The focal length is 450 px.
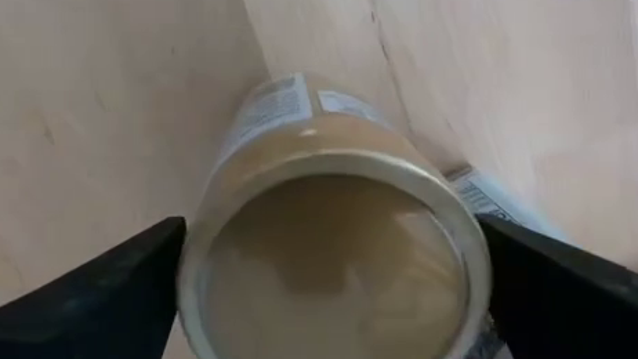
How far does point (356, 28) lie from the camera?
0.17 metres

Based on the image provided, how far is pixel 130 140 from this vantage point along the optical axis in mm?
181

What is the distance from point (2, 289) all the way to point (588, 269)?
9.15 inches

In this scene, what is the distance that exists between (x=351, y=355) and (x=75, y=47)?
155mm

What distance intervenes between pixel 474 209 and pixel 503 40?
69 millimetres

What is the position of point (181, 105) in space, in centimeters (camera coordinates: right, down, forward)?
(-5.6, -3.0, 17.8)

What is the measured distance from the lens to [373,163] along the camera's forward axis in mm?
75

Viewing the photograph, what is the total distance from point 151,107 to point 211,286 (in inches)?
4.65

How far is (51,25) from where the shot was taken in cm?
16.4

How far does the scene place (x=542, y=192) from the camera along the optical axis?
202 millimetres

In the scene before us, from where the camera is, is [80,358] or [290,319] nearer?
[80,358]

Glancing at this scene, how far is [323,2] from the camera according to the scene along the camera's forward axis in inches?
6.65

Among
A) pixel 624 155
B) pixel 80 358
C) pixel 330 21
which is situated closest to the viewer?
pixel 80 358

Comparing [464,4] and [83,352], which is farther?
[464,4]

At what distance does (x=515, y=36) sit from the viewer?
17.9 centimetres

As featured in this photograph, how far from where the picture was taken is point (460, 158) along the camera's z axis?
194 millimetres

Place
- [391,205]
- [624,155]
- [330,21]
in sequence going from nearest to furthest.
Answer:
[391,205] → [330,21] → [624,155]

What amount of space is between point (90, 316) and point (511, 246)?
7.7cm

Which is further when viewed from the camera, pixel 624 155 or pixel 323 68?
pixel 624 155

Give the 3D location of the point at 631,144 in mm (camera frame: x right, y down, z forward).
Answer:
(131, -15, 198)

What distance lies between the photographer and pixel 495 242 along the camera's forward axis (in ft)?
0.33

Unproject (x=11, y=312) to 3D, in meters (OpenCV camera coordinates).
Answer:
(-0.041, 0.018, 0.058)

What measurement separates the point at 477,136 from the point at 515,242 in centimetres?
10.7
